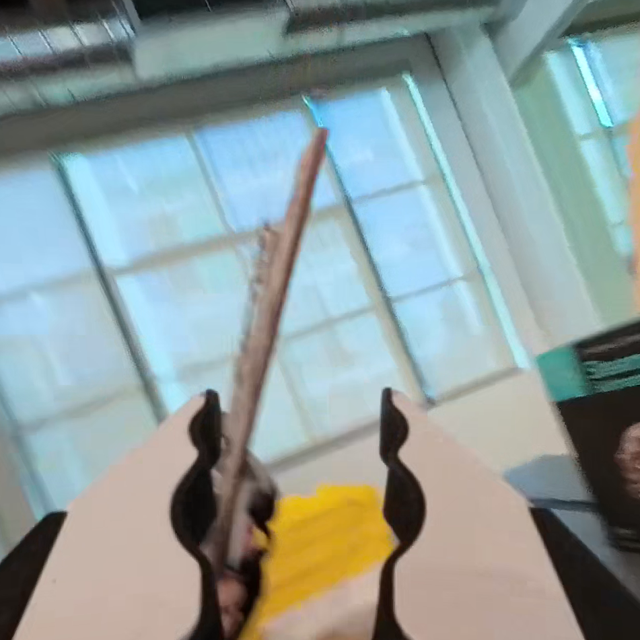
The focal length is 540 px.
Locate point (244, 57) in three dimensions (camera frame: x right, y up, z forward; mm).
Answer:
(-366, 1164, 2893)

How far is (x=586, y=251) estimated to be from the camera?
11.418ft

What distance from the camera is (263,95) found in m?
3.55

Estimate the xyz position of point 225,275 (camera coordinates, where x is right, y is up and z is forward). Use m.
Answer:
(-0.554, 0.198, 3.235)

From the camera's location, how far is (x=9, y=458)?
8.436 feet

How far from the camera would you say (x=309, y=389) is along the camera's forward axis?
315.4 centimetres

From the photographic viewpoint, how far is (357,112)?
3814mm

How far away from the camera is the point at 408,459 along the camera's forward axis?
101 mm

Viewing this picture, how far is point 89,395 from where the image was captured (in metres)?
2.83

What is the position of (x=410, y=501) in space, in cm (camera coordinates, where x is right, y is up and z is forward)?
(1.6, -3.4, 9.3)

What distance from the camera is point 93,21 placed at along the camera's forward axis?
253.5 cm

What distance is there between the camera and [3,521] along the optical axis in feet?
8.08
